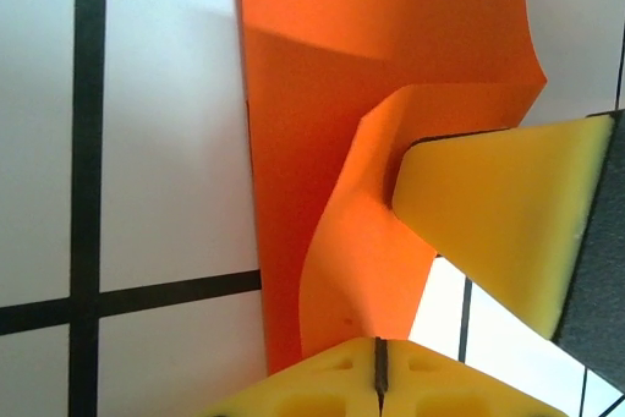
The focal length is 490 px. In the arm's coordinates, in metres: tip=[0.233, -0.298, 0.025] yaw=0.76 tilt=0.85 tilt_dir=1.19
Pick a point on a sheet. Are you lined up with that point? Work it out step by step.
Sheet: pixel (352, 38)
Where the gripper would land if lowered vertically: (331, 339)
Gap right in the image ≈ 0.008 m
Gap up in the image ≈ 0.064 m
Image right, in the arm's axes = (cos(yaw), sin(yaw)) = (cos(0.76), sin(0.76)) = (0.725, 0.689)
Image up, in the arm's axes = (-sin(yaw), cos(yaw)) = (-0.689, 0.725)
Move = gap right × image right + gap up × image up = 0.008 × (0.725, 0.689) + 0.064 × (-0.689, 0.725) = (-0.038, 0.052) m
New position = tip + move = (0.233, -0.298) + (-0.038, 0.052) = (0.195, -0.246) m
Length of the move = √((-0.038)² + 0.052²) = 0.064 m
Lined up (within 0.02 m)? 0.064 ≥ 0.02, so no
